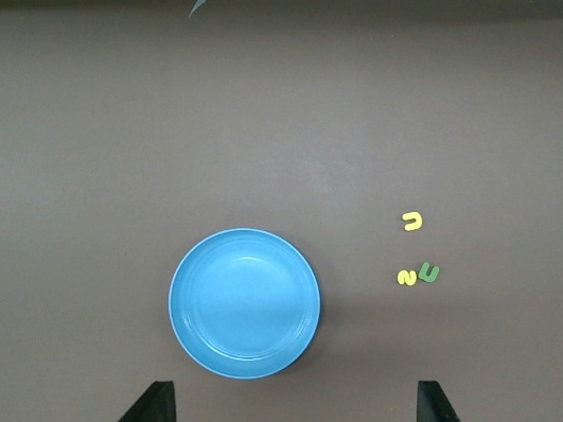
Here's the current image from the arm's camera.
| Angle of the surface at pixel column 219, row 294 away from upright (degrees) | 88 |
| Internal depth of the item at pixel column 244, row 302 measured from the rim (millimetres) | 17 |
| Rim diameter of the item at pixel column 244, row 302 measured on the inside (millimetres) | 187 |
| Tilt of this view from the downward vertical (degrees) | 7 |
